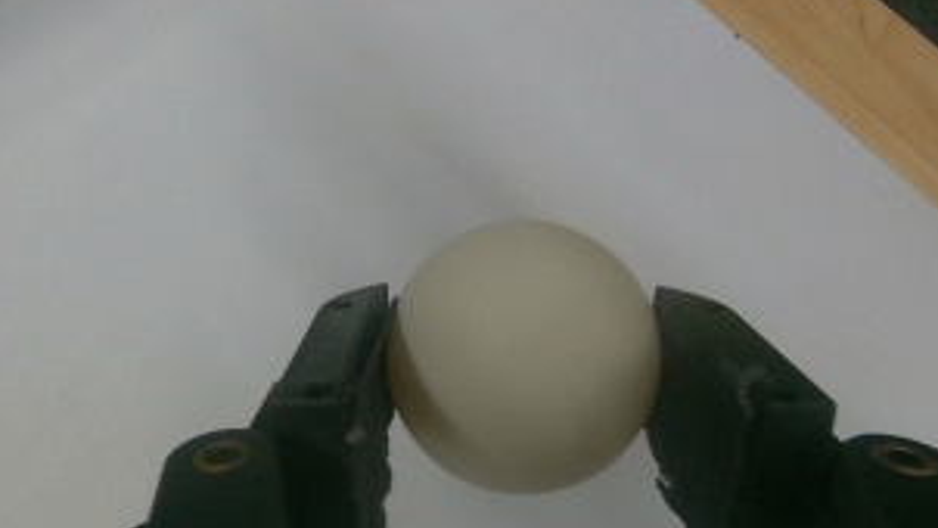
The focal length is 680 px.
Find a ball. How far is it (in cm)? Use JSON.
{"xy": [520, 355], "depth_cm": 8.9}
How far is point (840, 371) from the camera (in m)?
0.25
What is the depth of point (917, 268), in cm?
26.8
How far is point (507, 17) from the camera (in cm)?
28.4
